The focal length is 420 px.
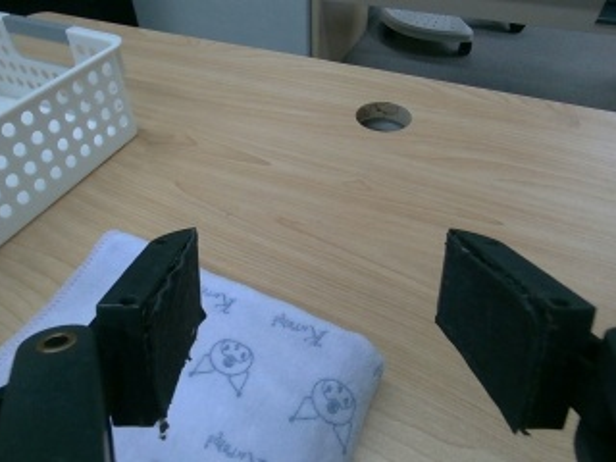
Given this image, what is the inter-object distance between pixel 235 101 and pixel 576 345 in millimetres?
382

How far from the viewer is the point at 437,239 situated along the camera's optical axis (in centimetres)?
27.9

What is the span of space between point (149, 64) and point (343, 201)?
0.31 meters

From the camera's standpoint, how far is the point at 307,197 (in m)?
0.31

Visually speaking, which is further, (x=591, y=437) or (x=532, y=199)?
(x=532, y=199)

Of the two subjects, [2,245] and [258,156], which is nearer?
[2,245]

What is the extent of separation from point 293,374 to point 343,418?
27 millimetres

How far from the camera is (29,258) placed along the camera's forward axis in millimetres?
269

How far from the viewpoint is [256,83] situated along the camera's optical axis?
0.43 meters

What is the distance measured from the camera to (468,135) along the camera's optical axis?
0.36m

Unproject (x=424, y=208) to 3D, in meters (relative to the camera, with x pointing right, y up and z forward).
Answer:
(0.081, 0.016, 0.299)

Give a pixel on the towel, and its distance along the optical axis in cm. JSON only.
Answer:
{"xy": [310, 384], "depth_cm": 17.9}

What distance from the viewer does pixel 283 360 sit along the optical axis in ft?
0.61

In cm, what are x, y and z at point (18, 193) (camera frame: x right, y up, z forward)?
(-19.8, 2.6, 27.2)

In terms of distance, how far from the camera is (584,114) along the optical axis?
37.9 centimetres

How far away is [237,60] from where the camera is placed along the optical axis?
465 millimetres

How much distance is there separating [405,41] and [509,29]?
18.59 inches

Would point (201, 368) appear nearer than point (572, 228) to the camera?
Yes
